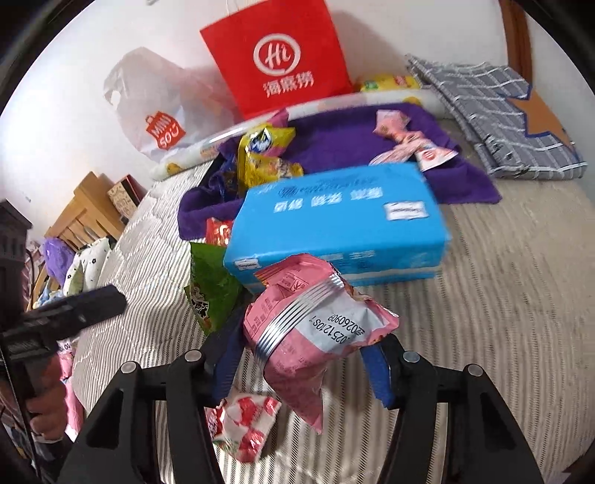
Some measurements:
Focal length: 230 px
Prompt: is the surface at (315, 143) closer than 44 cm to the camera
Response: Yep.

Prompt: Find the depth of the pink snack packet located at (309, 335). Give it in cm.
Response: Estimated at 8.0 cm.

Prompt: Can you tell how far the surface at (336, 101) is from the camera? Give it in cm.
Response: 31.7 cm or so.

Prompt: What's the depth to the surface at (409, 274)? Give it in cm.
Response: 15.6 cm or so.

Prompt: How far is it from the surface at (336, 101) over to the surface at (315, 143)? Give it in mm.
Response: They're about 91 mm apart.

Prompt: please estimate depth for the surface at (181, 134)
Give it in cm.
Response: The camera is 39.0 cm from the surface at (181, 134).

